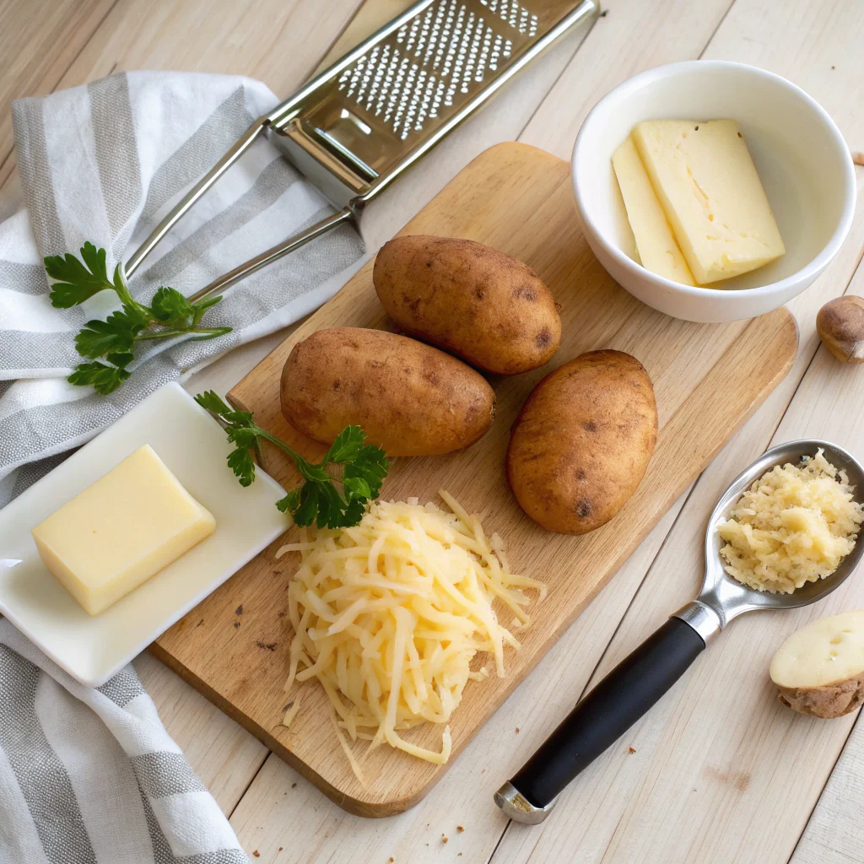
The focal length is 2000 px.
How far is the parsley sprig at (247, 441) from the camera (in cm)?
93.9
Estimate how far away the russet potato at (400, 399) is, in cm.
94.9
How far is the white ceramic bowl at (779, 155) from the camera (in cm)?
98.0
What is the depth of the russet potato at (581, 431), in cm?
94.3
